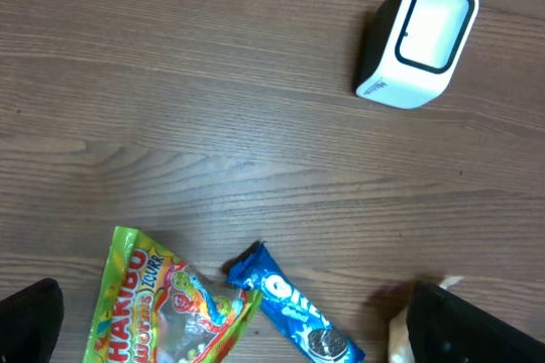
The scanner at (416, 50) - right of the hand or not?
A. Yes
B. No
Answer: A.
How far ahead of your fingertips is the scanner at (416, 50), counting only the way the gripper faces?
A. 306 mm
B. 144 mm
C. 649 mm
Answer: A.
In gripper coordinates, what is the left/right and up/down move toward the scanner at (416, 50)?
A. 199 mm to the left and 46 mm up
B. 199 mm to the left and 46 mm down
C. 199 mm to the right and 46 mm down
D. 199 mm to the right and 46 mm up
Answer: D.
